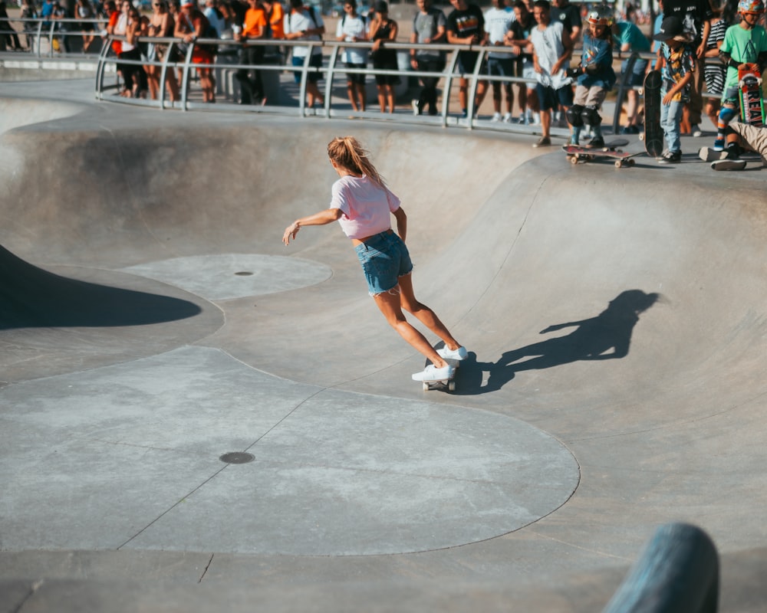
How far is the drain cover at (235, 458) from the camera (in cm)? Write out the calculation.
Opposite edges: (219, 458), (254, 458)
True size ~ 23.7 cm
Size in pixels = 254 - 219 = 35 px
Focal length ~ 920 px
Distance = focal length * true size / size in pixels = 920 * 23.7 / 35 = 623.0 cm
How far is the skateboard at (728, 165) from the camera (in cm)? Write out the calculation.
Opposite edges: (710, 165), (746, 164)
True size ~ 35.0 cm
Size in pixels = sqrt((746 - 710)**2 + (165 - 164)**2) = 36 px
Distance = focal length * true size / size in pixels = 920 * 35.0 / 36 = 894.4 cm
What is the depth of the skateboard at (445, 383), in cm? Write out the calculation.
Opposite edges: (422, 383), (456, 383)
True size ~ 27.1 cm
Size in pixels = 456 - 422 = 34 px
Distance = focal length * true size / size in pixels = 920 * 27.1 / 34 = 733.3 cm
